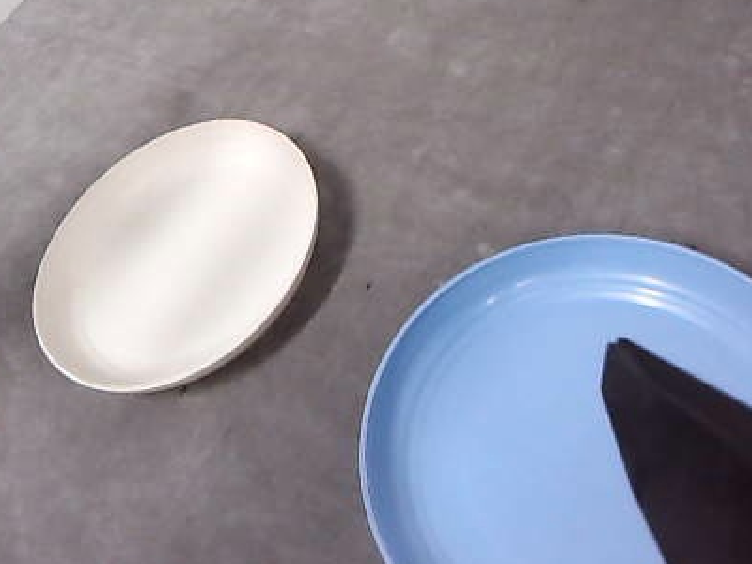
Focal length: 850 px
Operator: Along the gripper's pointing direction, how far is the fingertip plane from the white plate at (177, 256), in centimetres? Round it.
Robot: 38 centimetres.
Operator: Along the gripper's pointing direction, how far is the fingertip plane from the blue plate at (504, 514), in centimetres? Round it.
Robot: 18 centimetres.
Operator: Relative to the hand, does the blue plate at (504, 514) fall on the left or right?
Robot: Right!
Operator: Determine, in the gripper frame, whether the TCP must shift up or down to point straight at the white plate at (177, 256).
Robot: You'd move down.
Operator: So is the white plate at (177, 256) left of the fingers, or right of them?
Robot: That's left.
